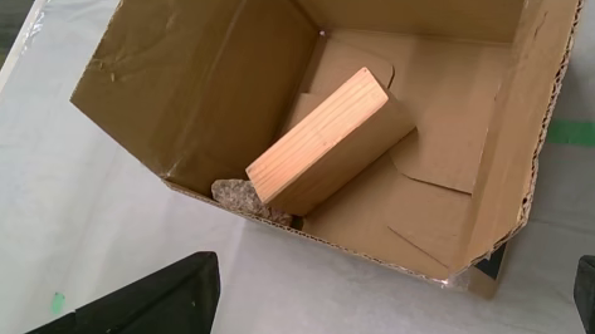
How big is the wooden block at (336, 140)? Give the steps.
True size ≈ 12.2 cm
Edge pixels: (264, 202), (390, 95)
Size in the image = √((390 - 264)² + (202 - 95)²) = 165 px
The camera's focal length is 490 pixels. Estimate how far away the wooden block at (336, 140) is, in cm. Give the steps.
Distance = focal length × true size / size in the image = 490 × 12.2 / 165 = 36.2 cm
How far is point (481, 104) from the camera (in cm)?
37.4
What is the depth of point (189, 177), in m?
0.38
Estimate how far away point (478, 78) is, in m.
0.38
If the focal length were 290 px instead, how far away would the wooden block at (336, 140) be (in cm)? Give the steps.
Distance = focal length × true size / size in the image = 290 × 12.2 / 165 = 21.4 cm
